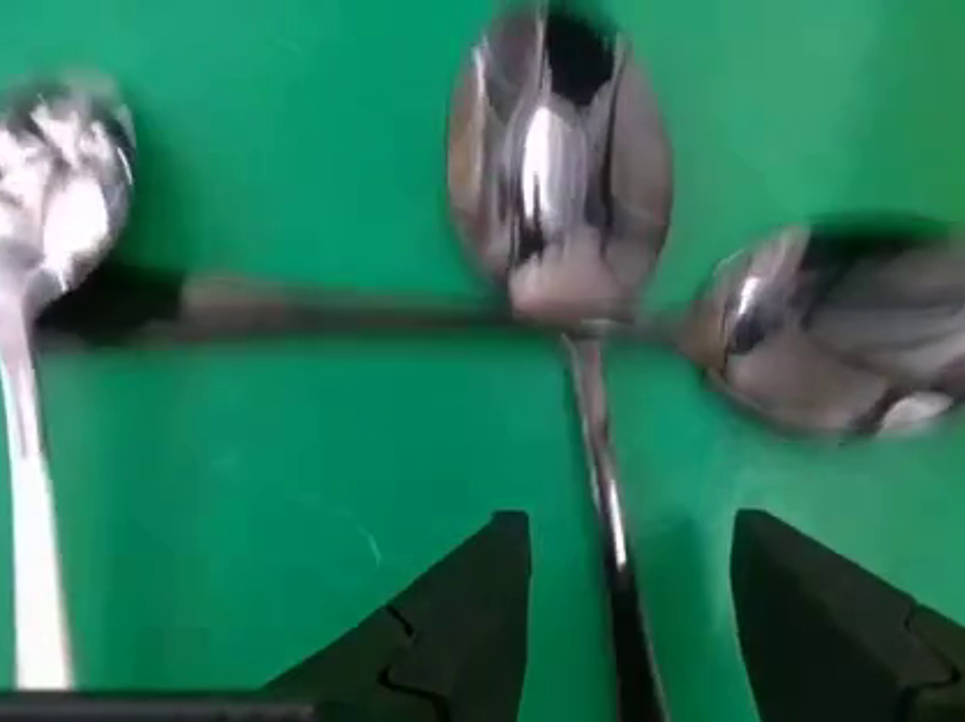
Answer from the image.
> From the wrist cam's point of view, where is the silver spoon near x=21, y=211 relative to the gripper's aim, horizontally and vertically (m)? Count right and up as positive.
[-0.097, +0.045]
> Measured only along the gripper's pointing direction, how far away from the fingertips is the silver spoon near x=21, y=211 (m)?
0.030
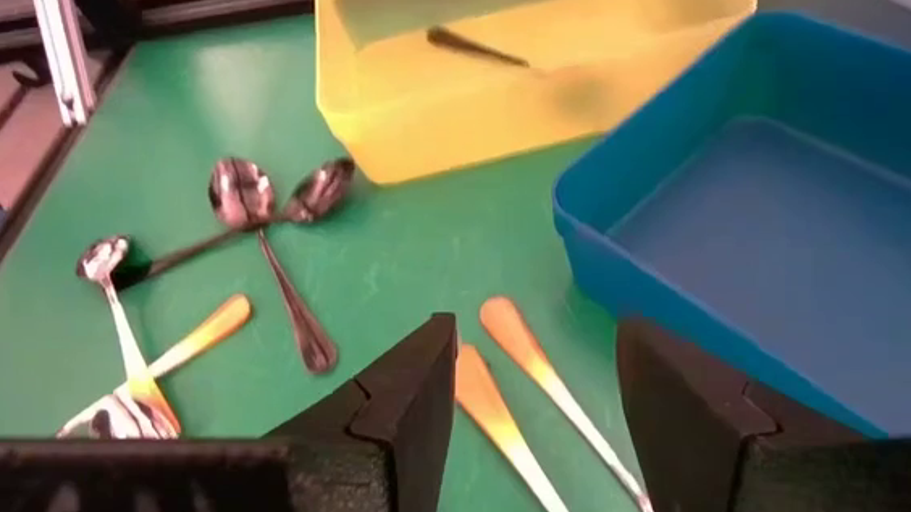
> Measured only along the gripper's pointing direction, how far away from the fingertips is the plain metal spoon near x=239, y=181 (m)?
0.226
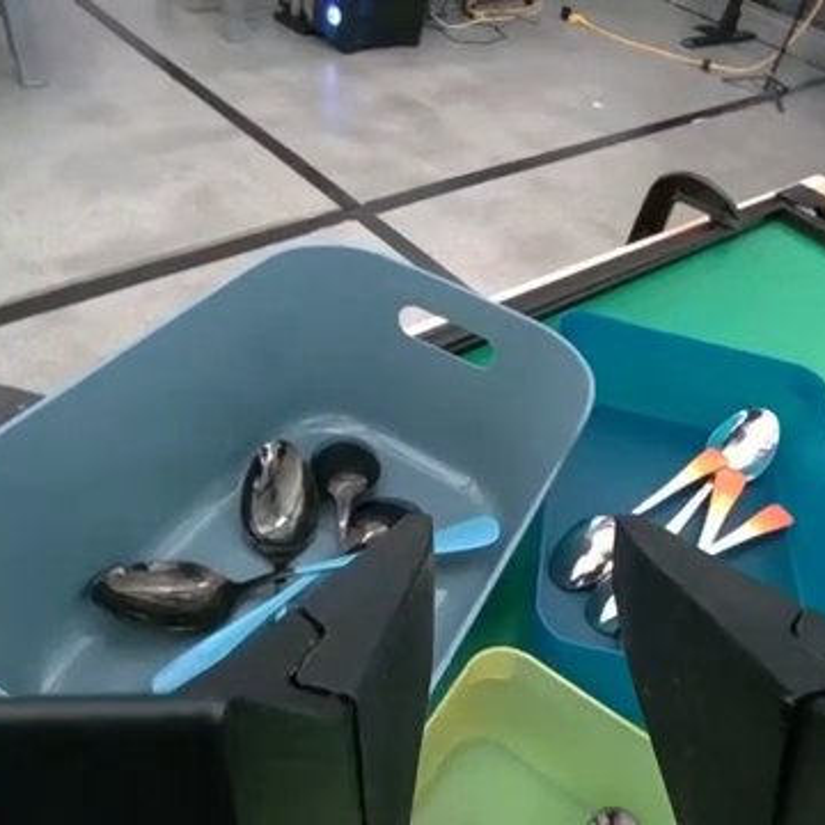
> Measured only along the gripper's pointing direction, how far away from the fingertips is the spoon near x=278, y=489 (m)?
0.261
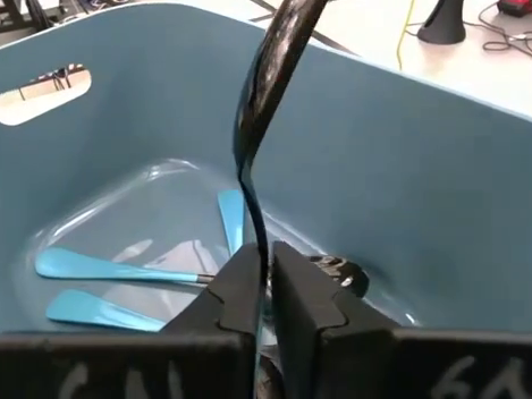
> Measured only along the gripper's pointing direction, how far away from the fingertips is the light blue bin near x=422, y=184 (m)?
0.056
